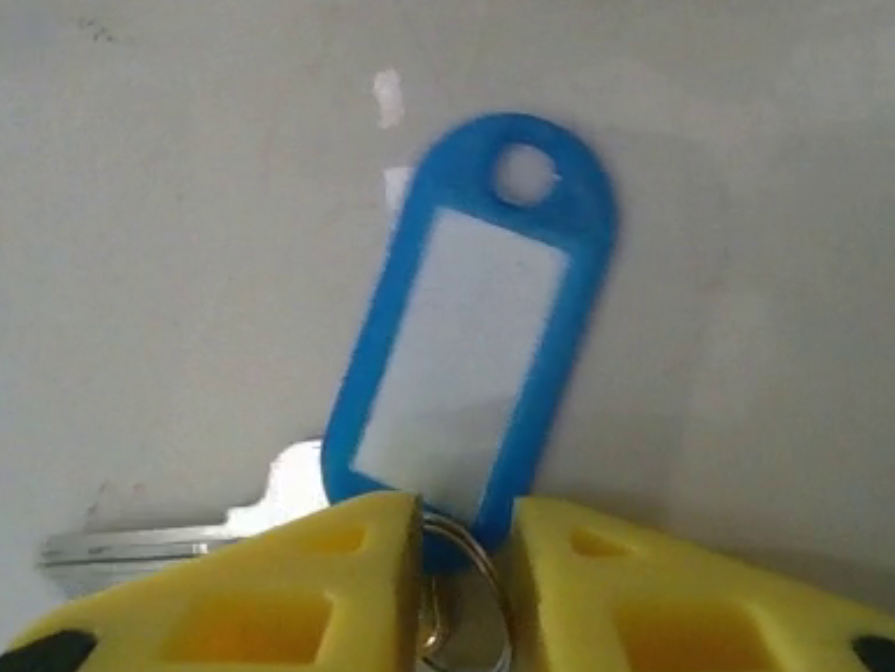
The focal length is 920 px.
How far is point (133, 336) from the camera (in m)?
0.11
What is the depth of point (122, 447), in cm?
11.3
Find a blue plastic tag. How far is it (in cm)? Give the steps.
Location: (493, 273)
Endpoints: (376, 289), (574, 357)
Size in the image = sqrt((574 - 376)^2 + (357 - 289)^2) = 209 px
Real size ≈ 2.3 cm
Depth = focal length * real size / size in the image = 920 * 2.3 / 209 = 10.1 cm
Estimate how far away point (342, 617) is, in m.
0.07
